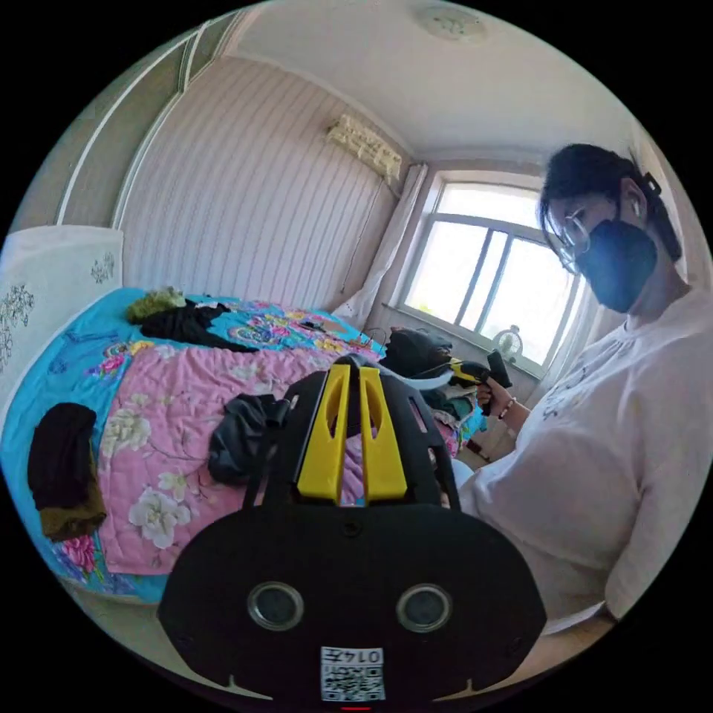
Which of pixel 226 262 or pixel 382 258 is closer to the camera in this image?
pixel 226 262

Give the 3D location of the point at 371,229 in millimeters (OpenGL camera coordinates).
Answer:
(154, 1701, -2344)

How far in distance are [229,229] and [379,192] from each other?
185.7 centimetres

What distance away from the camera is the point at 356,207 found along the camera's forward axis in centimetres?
207.7

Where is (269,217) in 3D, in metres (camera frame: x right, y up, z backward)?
(-0.865, 1.382, -1.602)

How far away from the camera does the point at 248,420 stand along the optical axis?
54.7cm

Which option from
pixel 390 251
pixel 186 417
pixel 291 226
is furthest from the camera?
pixel 390 251

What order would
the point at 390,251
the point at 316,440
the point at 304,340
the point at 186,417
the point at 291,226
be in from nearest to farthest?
the point at 316,440
the point at 186,417
the point at 304,340
the point at 291,226
the point at 390,251

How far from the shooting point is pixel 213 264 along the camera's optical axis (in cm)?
149.9

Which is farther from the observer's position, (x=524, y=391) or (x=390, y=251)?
(x=390, y=251)

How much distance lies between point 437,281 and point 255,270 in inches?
79.37

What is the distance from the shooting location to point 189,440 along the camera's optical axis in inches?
15.54

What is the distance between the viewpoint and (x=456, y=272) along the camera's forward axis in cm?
211.2

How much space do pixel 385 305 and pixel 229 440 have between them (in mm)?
2368

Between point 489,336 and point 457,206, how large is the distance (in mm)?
1726

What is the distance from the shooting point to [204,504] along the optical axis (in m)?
0.287

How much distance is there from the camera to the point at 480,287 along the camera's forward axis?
1.923 metres

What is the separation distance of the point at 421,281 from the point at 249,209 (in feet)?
6.790

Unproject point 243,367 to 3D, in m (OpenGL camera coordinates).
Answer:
(-0.482, -0.019, -0.785)

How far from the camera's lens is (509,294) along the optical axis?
1724 mm

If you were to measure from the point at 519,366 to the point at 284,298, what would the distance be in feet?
7.995

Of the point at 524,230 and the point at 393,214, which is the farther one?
the point at 393,214

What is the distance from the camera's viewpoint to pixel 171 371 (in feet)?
1.854
